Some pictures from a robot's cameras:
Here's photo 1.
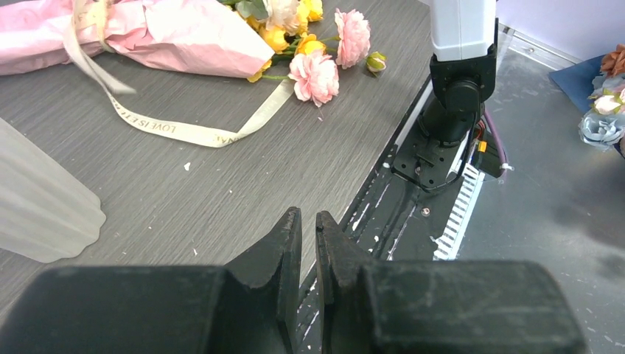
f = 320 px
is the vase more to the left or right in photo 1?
left
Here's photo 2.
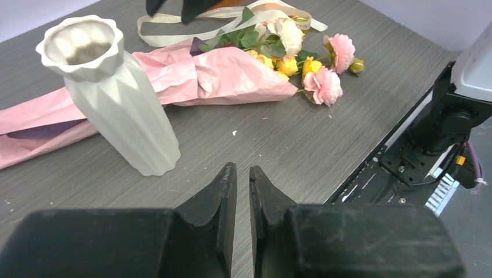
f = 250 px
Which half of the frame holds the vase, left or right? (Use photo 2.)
left
